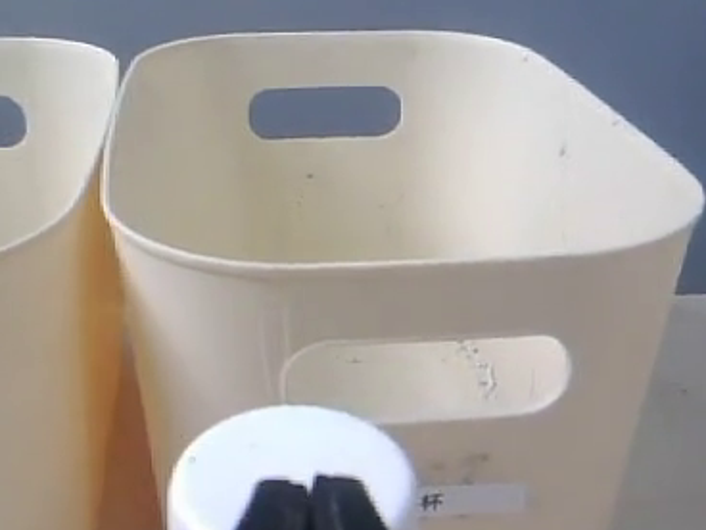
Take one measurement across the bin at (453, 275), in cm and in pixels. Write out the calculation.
Physical size ~ 16.0 cm
Edges: (109, 219), (646, 378)
Apparent size = sqrt((646 - 109)**2 + (378 - 219)**2) = 560 px
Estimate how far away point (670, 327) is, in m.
0.487
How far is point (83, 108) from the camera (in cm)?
42.4
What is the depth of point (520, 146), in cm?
41.3
